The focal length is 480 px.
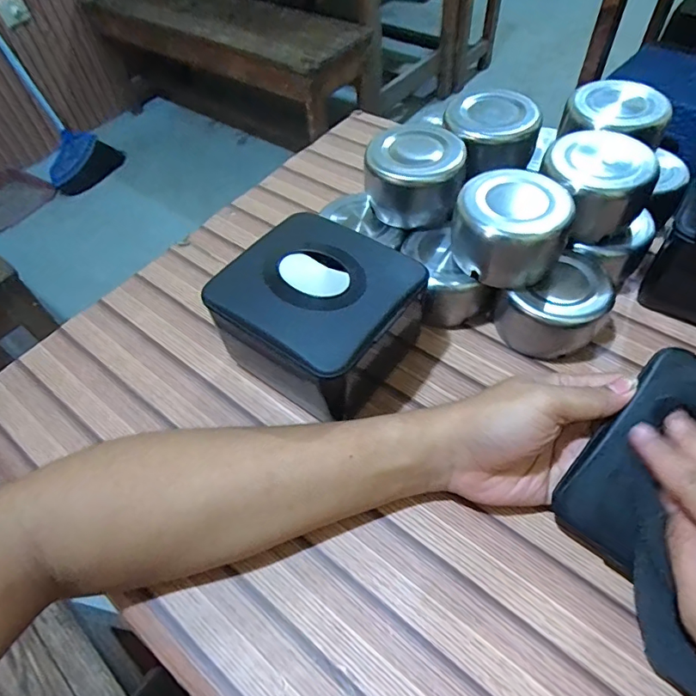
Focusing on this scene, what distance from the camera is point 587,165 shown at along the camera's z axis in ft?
1.217

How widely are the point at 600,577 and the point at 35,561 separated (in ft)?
1.041

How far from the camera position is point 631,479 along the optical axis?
278 millimetres

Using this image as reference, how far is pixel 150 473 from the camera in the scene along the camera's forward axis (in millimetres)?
275

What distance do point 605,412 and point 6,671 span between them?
2.202ft

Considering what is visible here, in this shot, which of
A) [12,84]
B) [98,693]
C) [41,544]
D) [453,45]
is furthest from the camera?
[453,45]

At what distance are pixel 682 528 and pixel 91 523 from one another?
309 millimetres

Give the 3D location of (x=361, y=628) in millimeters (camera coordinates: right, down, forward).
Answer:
(8, 166, 283)

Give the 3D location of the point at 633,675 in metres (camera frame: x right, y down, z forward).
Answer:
(0.155, 0.178, 0.261)

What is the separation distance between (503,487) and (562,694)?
0.109 meters

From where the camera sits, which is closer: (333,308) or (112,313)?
(333,308)

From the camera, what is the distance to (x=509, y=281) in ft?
1.188

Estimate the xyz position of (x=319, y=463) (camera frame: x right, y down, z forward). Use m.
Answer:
(-0.017, 0.069, 0.288)

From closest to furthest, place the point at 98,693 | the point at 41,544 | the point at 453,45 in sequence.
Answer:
1. the point at 41,544
2. the point at 98,693
3. the point at 453,45

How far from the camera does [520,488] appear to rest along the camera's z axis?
29.8 centimetres

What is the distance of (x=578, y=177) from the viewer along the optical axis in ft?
1.216

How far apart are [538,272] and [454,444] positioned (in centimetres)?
15.1

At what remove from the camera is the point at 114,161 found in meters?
1.944

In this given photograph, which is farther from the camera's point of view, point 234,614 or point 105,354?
point 105,354

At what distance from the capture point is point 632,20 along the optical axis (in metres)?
1.498

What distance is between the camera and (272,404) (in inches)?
14.77

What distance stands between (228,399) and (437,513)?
0.179 m

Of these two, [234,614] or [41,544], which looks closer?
[41,544]
